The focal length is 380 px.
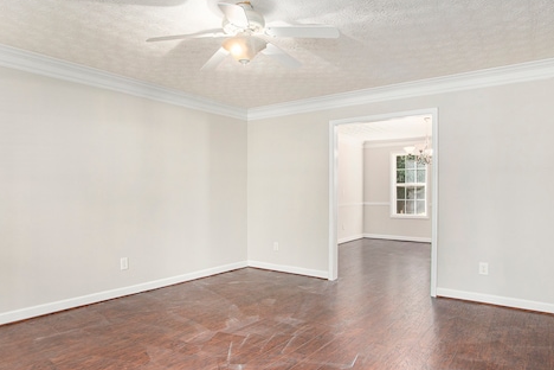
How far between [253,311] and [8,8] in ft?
10.6

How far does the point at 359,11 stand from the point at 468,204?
2.57 m

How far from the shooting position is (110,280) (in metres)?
4.11

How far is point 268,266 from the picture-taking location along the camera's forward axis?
18.8 feet

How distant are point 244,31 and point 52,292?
307cm

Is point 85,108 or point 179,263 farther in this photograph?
point 179,263

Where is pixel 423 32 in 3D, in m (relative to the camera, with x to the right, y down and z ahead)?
(1.17, -1.22, 3.08)

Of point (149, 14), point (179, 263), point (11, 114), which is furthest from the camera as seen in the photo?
point (179, 263)

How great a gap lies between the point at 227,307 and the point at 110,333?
1173 mm

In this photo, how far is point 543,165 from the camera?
3.84m

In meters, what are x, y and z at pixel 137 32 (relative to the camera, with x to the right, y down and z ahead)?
(-1.13, -1.23, 3.00)

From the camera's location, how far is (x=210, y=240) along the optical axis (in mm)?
5308

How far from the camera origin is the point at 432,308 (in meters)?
3.94

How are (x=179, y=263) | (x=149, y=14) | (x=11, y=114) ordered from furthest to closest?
(x=179, y=263) → (x=11, y=114) → (x=149, y=14)

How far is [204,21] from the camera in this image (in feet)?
9.22

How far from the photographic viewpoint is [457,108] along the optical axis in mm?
4282

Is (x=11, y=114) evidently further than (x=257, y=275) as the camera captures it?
No

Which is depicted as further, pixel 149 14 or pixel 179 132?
pixel 179 132

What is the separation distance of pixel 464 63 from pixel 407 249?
15.7 feet

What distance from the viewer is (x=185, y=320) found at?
347 cm

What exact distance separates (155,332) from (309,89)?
3.27 metres

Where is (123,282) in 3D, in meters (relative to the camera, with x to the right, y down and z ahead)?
(-1.77, 1.13, 4.23)

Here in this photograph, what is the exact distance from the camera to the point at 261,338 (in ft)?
10.0
